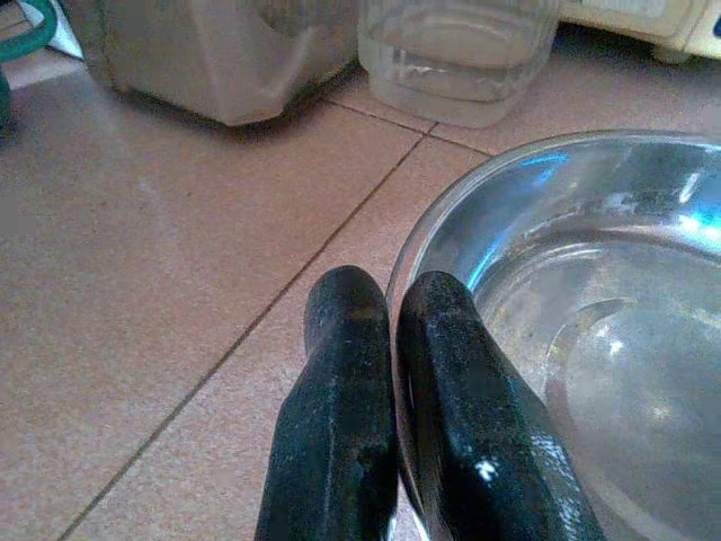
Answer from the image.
What's farther from the viewpoint: pixel column 462, row 108 or pixel column 181, row 386?
=> pixel column 462, row 108
Any idea how far pixel column 462, row 108 is from pixel column 250, row 196 in cm?
=> 10.3
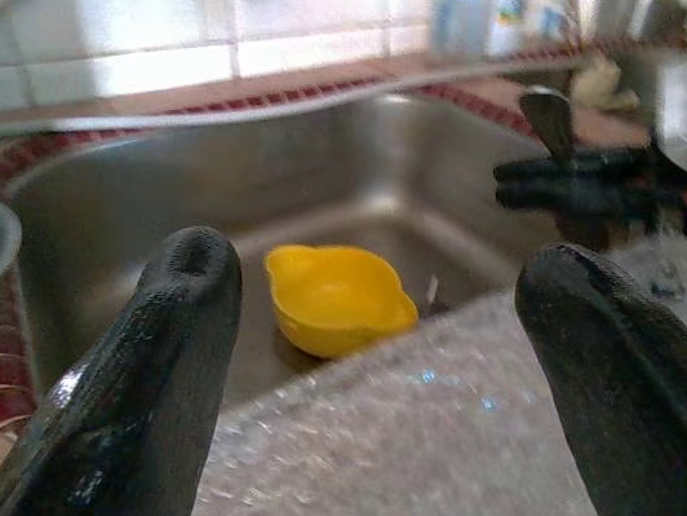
What's farther from the viewpoint: pixel column 397, row 470 or pixel column 39, row 177?
=> pixel column 39, row 177
Any idea how far pixel column 39, row 177 is from pixel column 10, row 153 in cm?
=> 2.5
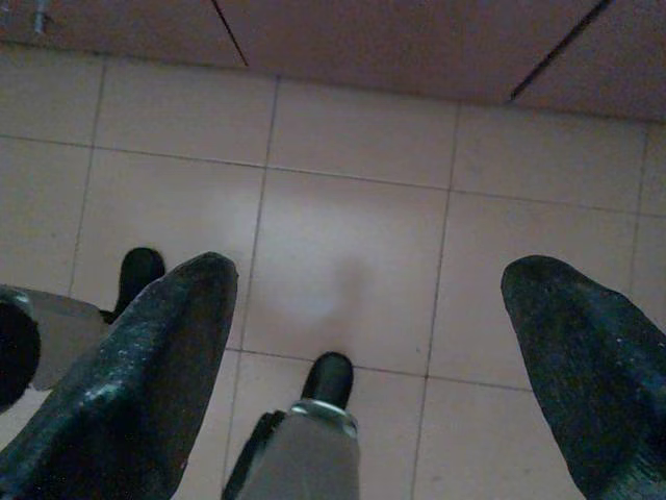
Any idea how far pixel column 255, row 177 is from pixel column 207, row 160 in cm?
=> 8.5
